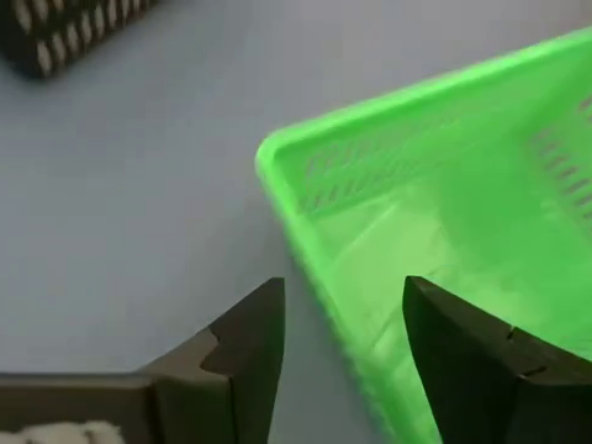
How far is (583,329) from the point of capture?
0.556 feet

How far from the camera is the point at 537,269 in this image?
17.7cm

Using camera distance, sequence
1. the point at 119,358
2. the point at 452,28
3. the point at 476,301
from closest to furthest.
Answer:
the point at 119,358 < the point at 476,301 < the point at 452,28

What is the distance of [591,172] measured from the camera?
0.173m

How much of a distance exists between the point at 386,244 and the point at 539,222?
0.257 feet

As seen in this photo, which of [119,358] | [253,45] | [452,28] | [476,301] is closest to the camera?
[119,358]

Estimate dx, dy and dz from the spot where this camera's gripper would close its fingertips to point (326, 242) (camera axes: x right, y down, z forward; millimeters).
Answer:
(-1, -11, 58)

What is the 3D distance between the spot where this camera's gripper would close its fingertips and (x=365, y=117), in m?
0.051

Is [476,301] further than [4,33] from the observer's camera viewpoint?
Yes

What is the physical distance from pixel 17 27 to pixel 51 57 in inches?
0.93

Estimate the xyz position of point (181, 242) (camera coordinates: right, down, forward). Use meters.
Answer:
(-0.045, 0.008, 0.160)

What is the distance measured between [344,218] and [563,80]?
106 mm

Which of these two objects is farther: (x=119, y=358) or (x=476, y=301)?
(x=476, y=301)

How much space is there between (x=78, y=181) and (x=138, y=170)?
0.023 metres

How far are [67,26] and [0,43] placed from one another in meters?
0.023

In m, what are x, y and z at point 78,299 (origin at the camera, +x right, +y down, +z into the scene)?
(-0.080, 0.028, 0.147)

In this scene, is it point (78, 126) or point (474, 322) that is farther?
point (78, 126)

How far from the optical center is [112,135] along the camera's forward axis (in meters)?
0.171

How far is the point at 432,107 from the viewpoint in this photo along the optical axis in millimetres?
131

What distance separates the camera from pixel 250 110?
0.186 m

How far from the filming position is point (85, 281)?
150 millimetres

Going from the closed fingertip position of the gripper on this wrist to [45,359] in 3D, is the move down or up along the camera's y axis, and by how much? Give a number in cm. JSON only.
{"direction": "down", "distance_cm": 2.9}

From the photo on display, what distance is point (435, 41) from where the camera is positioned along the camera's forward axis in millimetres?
218

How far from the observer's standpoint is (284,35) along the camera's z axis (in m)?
0.204

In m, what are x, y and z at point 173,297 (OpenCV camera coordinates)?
(-0.047, 0.029, 0.152)

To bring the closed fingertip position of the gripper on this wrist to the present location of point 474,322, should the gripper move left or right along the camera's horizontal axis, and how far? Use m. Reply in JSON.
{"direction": "right", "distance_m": 0.021}

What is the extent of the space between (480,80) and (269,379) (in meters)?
0.113
